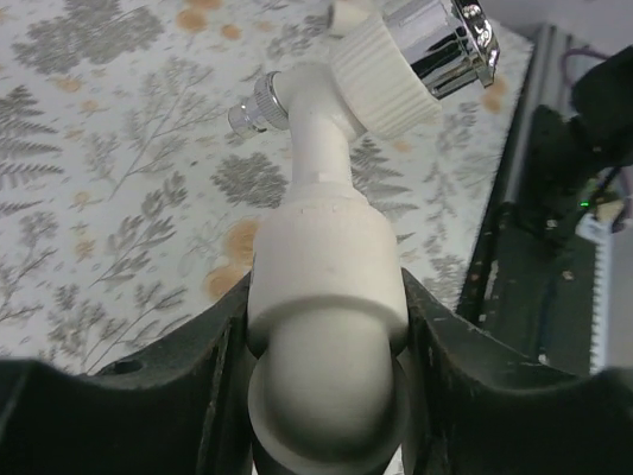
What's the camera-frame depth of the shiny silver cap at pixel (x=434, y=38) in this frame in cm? 12.5 cm
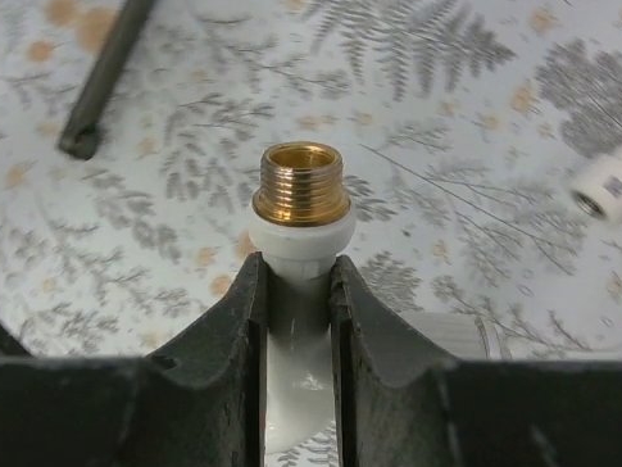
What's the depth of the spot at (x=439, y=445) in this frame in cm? 3.6 cm
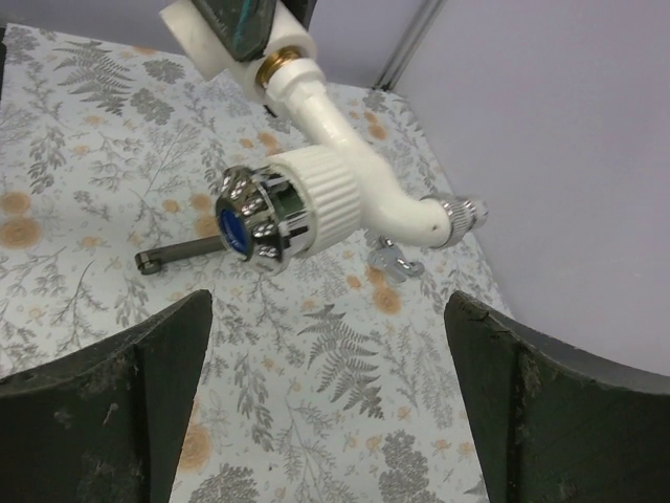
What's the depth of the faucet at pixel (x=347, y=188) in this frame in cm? 14.8 cm
